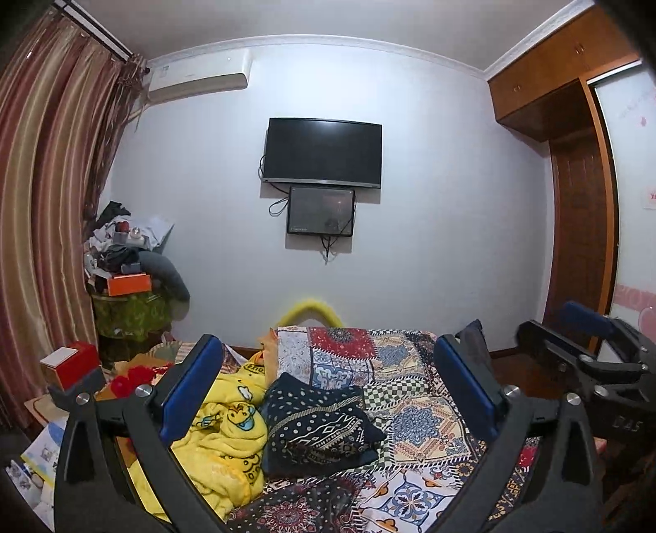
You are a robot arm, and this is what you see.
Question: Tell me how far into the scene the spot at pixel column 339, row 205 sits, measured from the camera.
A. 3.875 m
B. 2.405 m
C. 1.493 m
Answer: C

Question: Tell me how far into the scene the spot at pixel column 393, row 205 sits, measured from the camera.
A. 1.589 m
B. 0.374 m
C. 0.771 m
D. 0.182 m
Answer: A

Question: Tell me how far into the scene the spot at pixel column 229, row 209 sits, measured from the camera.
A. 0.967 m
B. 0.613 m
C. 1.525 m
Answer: C

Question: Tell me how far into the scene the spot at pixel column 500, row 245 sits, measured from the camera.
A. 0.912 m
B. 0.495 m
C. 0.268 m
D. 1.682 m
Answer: D

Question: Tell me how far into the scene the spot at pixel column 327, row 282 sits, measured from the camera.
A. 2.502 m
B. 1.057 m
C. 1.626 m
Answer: C

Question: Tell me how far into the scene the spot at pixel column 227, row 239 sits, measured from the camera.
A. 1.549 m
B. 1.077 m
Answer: A

